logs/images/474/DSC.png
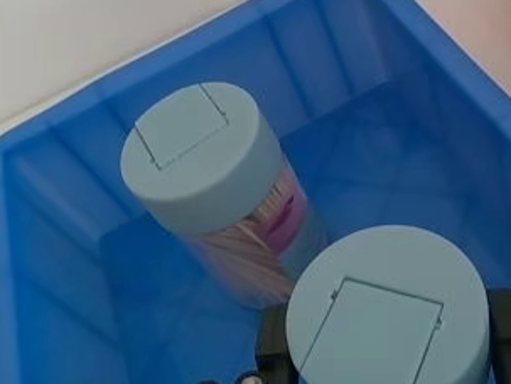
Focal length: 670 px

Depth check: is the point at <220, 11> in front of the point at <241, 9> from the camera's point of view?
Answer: No.
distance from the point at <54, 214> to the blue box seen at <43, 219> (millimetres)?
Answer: ~14 millimetres.
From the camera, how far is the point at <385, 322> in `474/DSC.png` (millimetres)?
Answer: ~170 millimetres.
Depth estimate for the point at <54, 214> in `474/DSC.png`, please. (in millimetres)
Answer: ~284 millimetres.
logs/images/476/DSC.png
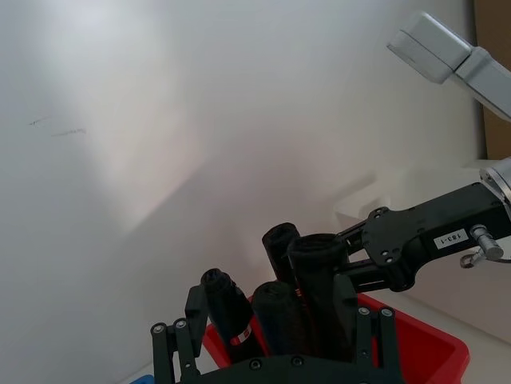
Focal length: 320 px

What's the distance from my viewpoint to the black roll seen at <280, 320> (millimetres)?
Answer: ~251 millimetres.
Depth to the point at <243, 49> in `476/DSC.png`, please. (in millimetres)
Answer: ~486 millimetres.
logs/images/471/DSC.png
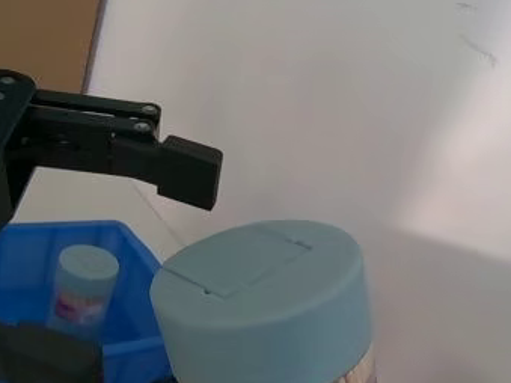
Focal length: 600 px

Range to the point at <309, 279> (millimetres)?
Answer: ~119 millimetres.
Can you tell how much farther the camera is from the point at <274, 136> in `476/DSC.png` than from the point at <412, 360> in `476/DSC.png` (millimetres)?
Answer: ~213 millimetres.
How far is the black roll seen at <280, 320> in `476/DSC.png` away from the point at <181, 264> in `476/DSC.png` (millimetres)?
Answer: ~263 millimetres.
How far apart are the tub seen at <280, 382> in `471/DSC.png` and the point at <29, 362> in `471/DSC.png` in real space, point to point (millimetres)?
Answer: ~50 millimetres.
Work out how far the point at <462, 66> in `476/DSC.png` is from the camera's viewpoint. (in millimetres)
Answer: ~207 millimetres.
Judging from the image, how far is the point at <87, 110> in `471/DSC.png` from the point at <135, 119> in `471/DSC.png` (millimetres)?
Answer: ~16 millimetres.
